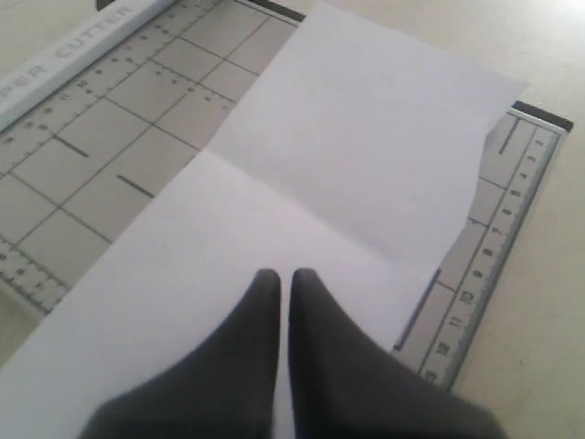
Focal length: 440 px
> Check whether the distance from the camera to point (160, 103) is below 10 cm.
No.
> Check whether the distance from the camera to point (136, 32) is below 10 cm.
No.
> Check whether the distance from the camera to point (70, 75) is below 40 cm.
Yes.
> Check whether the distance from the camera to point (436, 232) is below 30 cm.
Yes.
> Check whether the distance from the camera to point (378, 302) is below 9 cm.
No.
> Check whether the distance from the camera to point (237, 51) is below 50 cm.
Yes.
